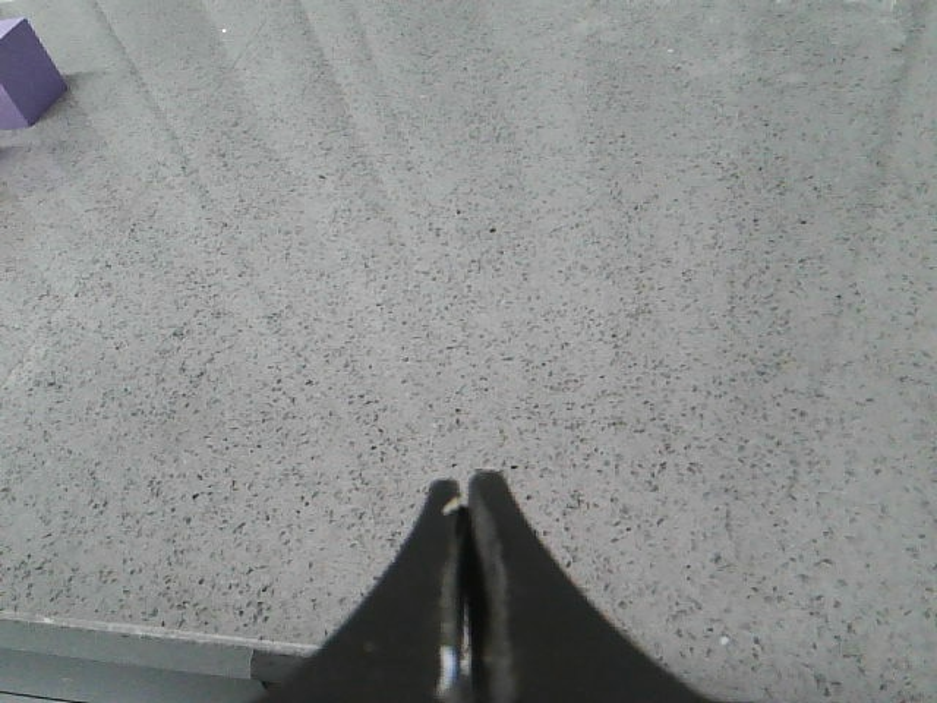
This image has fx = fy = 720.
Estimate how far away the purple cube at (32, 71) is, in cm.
55.6
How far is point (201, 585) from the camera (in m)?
0.269
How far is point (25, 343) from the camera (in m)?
0.384
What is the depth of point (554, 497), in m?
0.267
